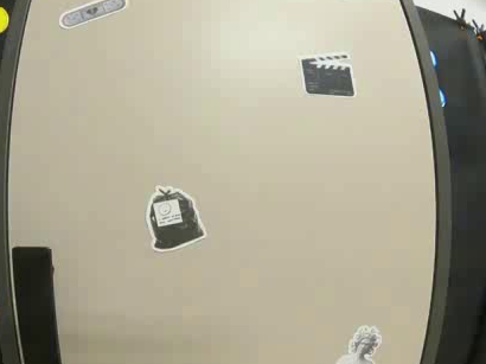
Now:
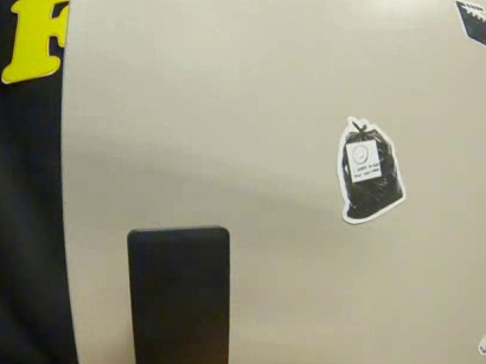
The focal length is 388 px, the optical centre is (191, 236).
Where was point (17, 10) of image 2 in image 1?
out of view
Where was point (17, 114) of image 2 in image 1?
out of view
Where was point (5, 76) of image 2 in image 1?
out of view
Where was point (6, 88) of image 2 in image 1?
out of view
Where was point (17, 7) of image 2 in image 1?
out of view
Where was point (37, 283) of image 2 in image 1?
out of view
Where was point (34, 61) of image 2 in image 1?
out of view
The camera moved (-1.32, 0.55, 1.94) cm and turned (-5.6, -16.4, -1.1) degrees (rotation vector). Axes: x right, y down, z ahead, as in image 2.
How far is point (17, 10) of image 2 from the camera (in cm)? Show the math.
Same point in image 1: out of view, so can't triangulate
Estimated depth ≈ 82.4 cm
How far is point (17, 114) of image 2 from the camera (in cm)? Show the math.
Same point in image 1: out of view, so can't triangulate
Estimated depth ≈ 85.9 cm
